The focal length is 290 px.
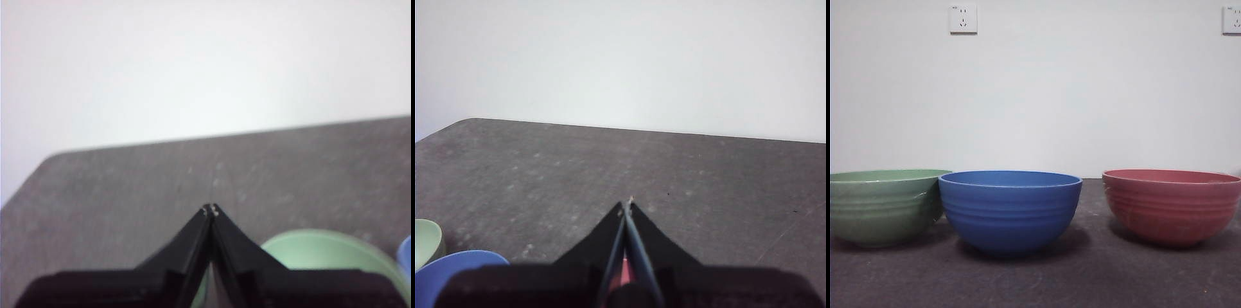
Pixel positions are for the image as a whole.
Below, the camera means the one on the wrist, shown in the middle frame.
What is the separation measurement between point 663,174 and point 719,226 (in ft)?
0.587

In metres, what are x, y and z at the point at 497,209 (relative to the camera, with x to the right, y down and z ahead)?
(-0.247, 0.109, 0.563)

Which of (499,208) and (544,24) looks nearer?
(499,208)

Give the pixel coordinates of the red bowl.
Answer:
(625, 271)

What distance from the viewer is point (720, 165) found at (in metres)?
0.648

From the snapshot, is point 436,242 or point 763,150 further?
point 763,150

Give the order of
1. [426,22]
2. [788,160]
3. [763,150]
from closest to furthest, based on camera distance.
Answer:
[788,160], [763,150], [426,22]

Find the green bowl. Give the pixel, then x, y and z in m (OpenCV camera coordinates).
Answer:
(426,240), at (-0.299, 0.132, 0.437)

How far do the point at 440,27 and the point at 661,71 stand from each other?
67.2 centimetres

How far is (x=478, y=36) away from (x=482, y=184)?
1.532 ft

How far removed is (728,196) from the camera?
0.553 m

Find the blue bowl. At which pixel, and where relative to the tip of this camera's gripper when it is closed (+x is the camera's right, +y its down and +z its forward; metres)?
(439, 275), offset (-0.232, 0.126, 0.227)

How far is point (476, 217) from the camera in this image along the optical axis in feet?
1.792

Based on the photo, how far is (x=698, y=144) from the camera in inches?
29.15

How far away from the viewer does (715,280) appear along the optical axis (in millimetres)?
55

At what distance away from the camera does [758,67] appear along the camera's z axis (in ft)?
2.223

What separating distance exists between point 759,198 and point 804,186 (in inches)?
4.04

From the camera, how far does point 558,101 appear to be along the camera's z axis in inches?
34.50

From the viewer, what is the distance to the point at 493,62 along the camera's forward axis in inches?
34.28

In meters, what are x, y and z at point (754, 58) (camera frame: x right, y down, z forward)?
(0.297, -0.218, 0.671)
